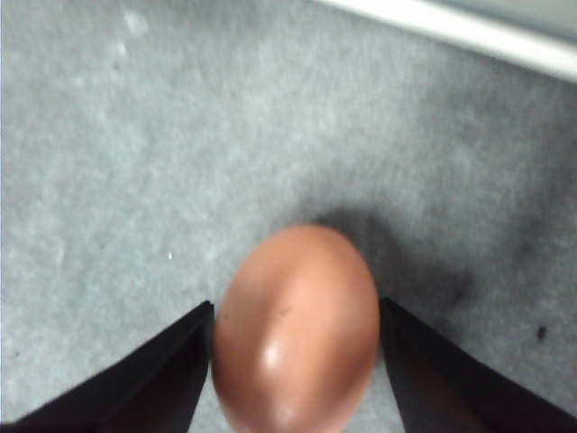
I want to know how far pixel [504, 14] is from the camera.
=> 9.1cm.
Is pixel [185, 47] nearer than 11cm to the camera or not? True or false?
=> False
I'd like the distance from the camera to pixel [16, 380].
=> The camera is 14.8cm from pixel [16, 380].
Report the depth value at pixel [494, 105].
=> Around 12.3cm.
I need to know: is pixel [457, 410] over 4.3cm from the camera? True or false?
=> True
